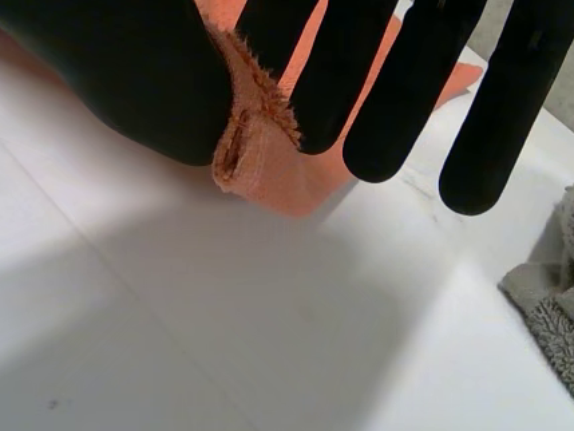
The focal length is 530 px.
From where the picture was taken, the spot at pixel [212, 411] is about 12 centimetres away.
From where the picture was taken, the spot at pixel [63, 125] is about 16 centimetres away.
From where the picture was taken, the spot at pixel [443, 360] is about 17 centimetres away.
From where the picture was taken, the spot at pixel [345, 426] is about 14 centimetres away.
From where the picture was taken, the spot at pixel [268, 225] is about 18 centimetres away.
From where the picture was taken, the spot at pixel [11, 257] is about 12 centimetres away.
